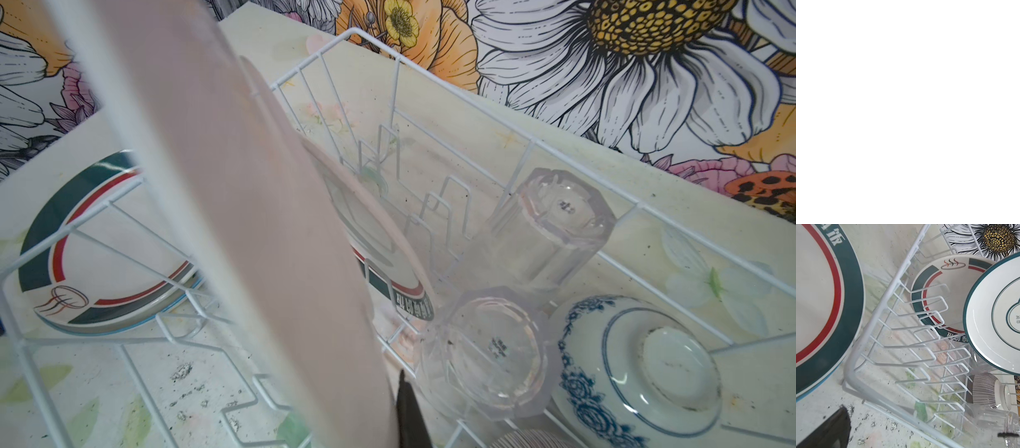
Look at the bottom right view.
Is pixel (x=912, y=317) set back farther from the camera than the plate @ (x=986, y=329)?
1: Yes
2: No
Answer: 1: Yes
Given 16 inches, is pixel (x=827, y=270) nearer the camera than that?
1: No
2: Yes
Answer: 2: Yes
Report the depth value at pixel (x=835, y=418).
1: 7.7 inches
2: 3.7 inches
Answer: 2: 3.7 inches
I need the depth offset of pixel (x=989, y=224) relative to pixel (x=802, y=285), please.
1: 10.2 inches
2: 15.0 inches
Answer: 1: 10.2 inches
